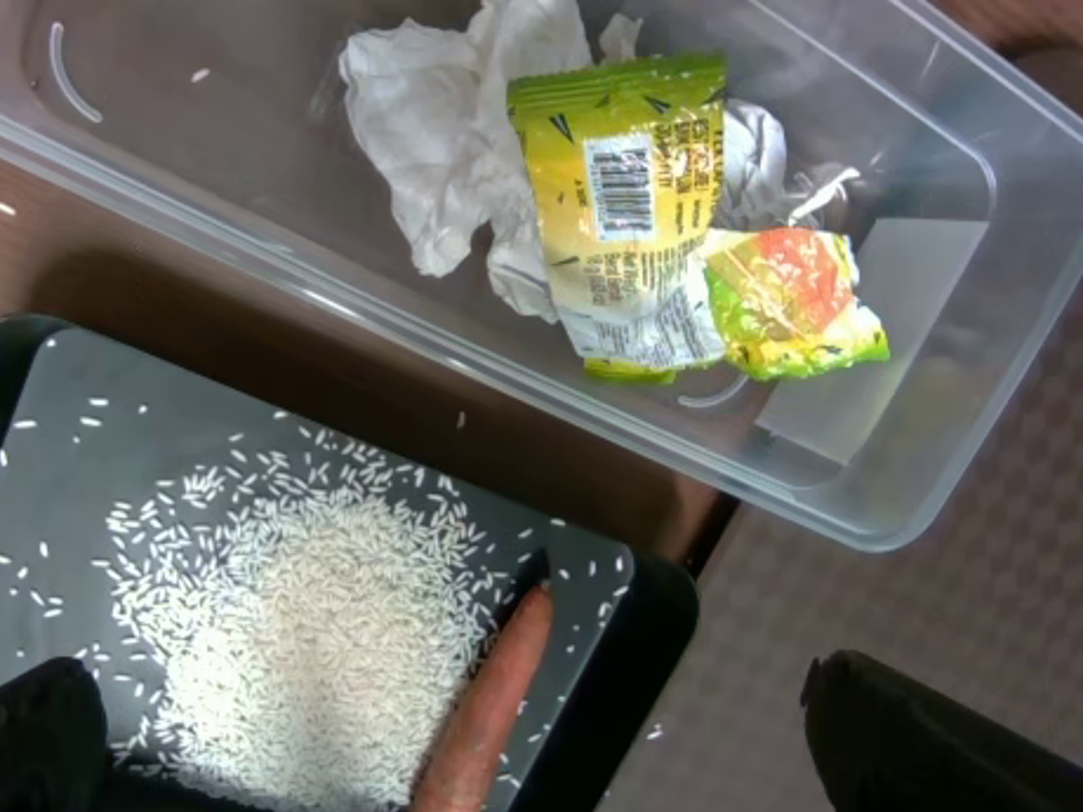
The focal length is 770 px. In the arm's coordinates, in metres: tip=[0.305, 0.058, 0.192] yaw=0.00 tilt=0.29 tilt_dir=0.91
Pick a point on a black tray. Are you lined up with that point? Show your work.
Black tray: pixel (36, 363)
Where the gripper would land: (348, 394)
Offset right in the image ≈ -0.108 m
Offset up in the image ≈ 0.014 m
Image right, in the arm's axes = (cos(yaw), sin(yaw)) = (cos(0.00), sin(0.00)) = (1.000, 0.000)
Image up, in the arm's axes = (-sin(yaw), cos(yaw)) = (0.000, 1.000)
Move = offset right × image right + offset up × image up = -0.108 × (1.000, 0.000) + 0.014 × (0.000, 1.000) = (-0.108, 0.014) m
Goal = tip + move = (0.305, 0.058) + (-0.108, 0.014) = (0.197, 0.072) m
Distance to move = √((-0.108)² + 0.014²) = 0.109 m
Lined up (within 0.02 m)? 0.109 ≥ 0.02, so no
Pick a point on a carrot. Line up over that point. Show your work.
Carrot: pixel (460, 773)
Where the gripper would land: (348, 394)
Offset right in the image ≈ 0.042 m
Offset up in the image ≈ -0.155 m
Image right, in the arm's axes = (cos(yaw), sin(yaw)) = (cos(0.00), sin(0.00)) = (1.000, 0.000)
Image up, in the arm's axes = (-sin(yaw), cos(yaw)) = (0.000, 1.000)
Move = offset right × image right + offset up × image up = 0.042 × (1.000, 0.000) + (-0.155) × (0.000, 1.000) = (0.042, -0.155) m
Goal = tip + move = (0.305, 0.058) + (0.042, -0.155) = (0.347, -0.097) m
Distance to move = √(0.042² + (-0.155)²) = 0.161 m
Lined up already (within 0.02 m)? 0.161 ≥ 0.02, so no
